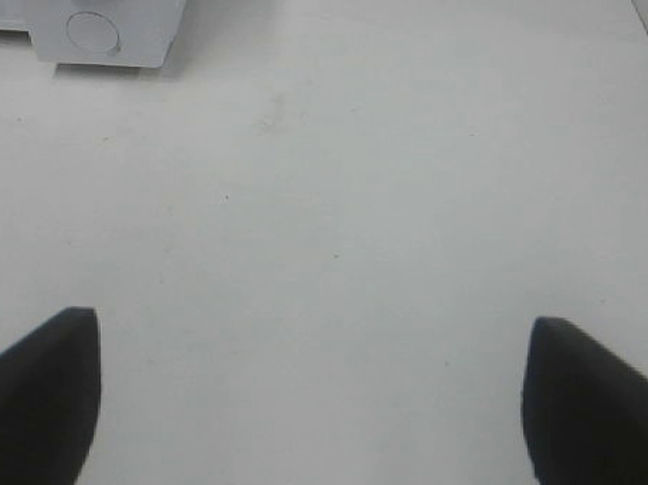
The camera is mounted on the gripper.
the round button located at (91, 33) span across: 0.04 m
camera-to-round button located at (91, 33) distance: 0.50 m
